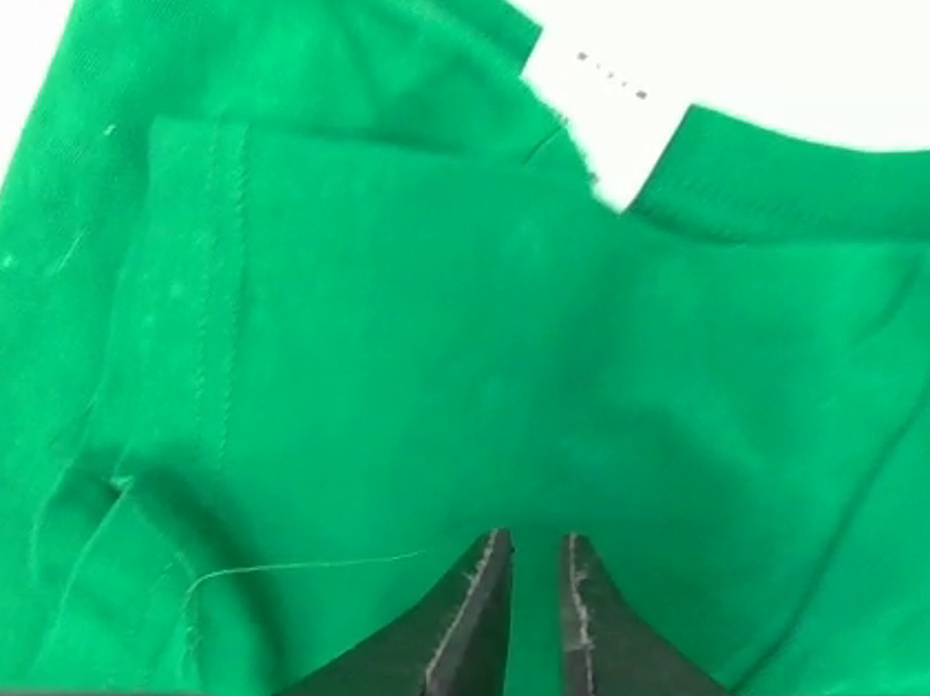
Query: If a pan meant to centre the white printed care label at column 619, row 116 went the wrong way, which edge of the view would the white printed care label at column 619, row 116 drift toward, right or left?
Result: right
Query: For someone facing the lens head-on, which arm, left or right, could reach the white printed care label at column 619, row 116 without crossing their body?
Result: left
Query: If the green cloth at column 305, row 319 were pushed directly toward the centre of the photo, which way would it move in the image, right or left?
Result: right
